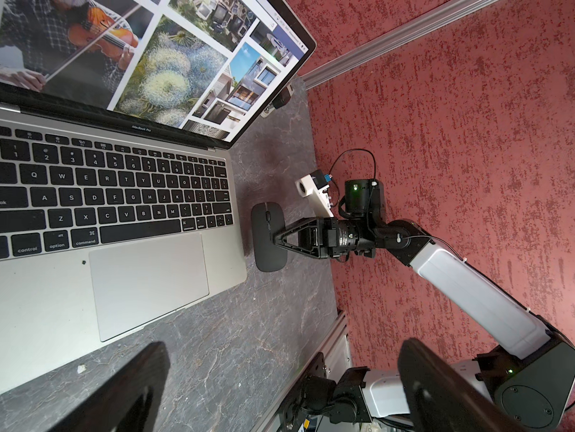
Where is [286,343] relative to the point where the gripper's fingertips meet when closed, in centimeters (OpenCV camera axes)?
(-0.1, 20.2, 42.1)

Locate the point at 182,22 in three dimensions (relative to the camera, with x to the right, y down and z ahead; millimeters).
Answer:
(-96, -164, 218)

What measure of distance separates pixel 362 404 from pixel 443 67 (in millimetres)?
759

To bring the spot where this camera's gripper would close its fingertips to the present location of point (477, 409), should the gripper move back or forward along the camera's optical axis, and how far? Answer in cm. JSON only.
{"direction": "back", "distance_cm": 3.3}

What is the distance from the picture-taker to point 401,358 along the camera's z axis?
0.317 feet

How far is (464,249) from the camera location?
25.31 inches

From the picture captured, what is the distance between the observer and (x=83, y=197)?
0.777 feet

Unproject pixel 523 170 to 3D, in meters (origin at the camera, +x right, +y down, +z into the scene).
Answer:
(0.554, -0.101, 0.576)

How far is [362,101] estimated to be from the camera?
0.743m

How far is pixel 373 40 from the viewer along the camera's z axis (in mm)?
688

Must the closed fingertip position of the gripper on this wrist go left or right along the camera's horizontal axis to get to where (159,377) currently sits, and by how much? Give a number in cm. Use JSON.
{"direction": "left", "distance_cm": 4.6}

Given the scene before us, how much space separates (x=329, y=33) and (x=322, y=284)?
63.7 centimetres

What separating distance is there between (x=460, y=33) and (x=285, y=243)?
2.223 ft

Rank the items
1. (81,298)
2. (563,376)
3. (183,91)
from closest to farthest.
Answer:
(81,298) < (183,91) < (563,376)

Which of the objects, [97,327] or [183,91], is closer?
[97,327]

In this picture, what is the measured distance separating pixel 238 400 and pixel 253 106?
1.408 ft

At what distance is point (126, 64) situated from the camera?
22.2cm

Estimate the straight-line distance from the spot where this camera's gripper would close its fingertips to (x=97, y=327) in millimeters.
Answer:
236

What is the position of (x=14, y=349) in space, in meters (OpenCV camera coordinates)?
(-0.214, 0.097, 0.186)

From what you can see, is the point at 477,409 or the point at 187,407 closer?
the point at 477,409

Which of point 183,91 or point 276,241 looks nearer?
point 183,91

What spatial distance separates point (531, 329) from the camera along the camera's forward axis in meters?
0.344

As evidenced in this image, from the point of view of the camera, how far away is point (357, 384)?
453 mm

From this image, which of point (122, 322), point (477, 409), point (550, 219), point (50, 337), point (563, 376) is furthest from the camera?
point (550, 219)

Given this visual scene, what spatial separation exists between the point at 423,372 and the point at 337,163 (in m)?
0.752

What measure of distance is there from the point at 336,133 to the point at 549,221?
55.8 cm

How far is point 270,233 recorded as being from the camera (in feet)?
1.346
